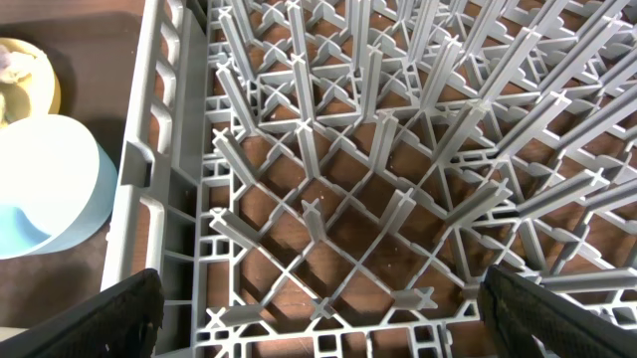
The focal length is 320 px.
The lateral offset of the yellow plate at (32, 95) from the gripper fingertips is 0.30m left.
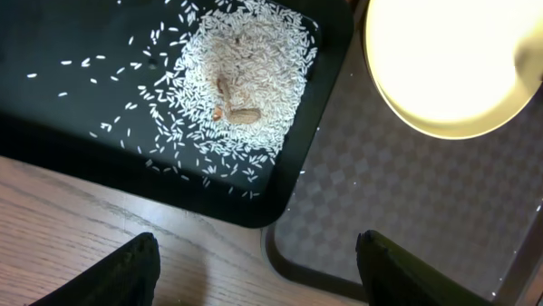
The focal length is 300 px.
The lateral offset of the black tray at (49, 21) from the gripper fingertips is 0.15m left.
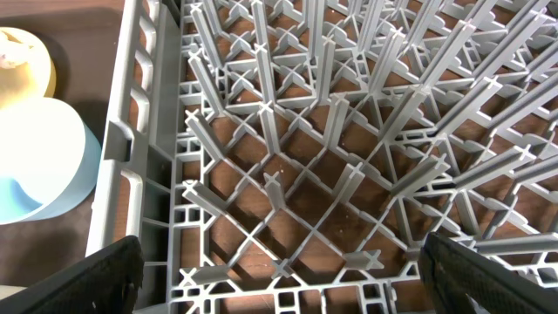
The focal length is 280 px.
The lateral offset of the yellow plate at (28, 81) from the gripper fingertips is 0.29m left.
